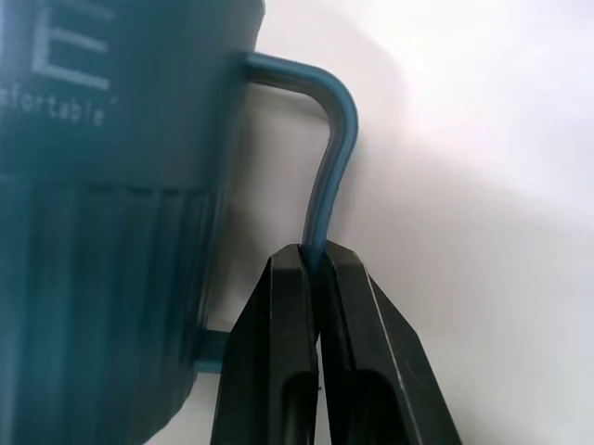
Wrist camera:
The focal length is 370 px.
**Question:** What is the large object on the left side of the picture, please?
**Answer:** It is a mug or cup with a ribbed lower part.

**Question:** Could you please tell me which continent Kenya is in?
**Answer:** Kenya is in Africa.

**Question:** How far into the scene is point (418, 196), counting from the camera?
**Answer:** 4.0 in.

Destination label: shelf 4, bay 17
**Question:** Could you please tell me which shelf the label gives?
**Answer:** Shelf 4

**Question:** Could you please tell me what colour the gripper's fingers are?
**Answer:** They are black.

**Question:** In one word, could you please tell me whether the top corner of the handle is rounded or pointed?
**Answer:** Rounded

